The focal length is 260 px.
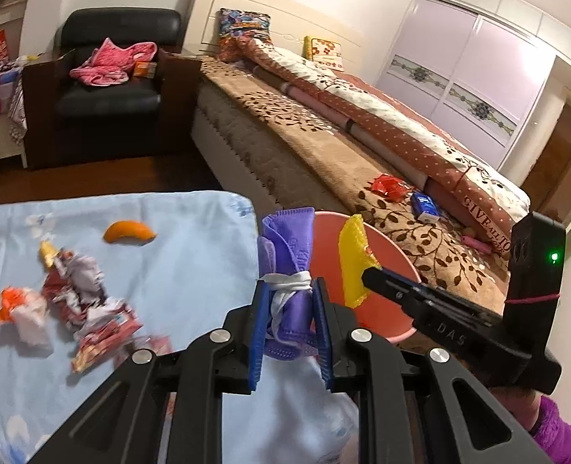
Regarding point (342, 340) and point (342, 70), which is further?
point (342, 70)

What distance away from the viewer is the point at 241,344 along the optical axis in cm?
7.7

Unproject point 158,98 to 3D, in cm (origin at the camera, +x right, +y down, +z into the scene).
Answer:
(-60.5, -62.3, 100.3)

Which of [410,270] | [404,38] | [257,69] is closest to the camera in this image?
[410,270]

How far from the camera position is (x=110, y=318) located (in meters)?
0.180

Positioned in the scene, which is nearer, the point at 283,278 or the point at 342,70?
the point at 283,278

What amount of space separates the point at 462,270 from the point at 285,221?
1.599ft

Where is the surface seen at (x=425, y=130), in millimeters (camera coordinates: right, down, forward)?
(412, -296, 639)

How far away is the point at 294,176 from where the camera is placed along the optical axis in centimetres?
70.0

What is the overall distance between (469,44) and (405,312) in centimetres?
308.9

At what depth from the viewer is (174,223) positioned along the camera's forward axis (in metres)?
0.318

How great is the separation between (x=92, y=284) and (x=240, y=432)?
7.14 inches

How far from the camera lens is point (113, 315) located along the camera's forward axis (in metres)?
0.185

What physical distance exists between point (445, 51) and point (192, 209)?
309.3cm

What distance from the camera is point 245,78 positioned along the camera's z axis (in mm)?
1057

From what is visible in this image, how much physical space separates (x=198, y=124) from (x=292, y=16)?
127.0 centimetres

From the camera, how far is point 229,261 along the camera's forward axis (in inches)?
12.25

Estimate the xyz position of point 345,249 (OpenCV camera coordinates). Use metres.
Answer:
(0.057, 0.017, 0.242)

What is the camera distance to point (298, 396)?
212mm

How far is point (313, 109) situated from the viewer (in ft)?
3.050

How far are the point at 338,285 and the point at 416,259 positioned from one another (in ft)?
0.543

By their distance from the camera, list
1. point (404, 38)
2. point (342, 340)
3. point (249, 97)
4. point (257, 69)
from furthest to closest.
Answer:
point (404, 38) → point (257, 69) → point (249, 97) → point (342, 340)
